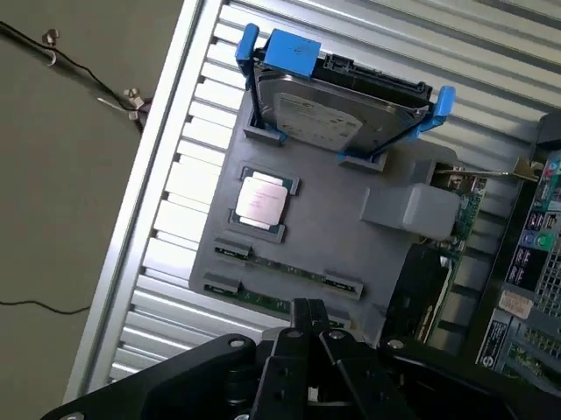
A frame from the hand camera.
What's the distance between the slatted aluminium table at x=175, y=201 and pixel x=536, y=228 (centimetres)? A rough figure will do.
34 cm
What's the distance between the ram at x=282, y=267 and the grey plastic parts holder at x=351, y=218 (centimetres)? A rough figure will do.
8 cm
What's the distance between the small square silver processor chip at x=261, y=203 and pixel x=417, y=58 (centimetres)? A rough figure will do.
21 cm
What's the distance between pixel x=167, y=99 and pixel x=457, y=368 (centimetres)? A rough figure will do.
33 cm
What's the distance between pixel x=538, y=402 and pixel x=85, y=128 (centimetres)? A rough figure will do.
140 cm
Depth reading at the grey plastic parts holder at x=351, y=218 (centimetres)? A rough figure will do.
34 cm
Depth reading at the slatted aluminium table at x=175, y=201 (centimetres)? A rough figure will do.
35 cm
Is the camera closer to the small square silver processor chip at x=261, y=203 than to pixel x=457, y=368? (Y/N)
N
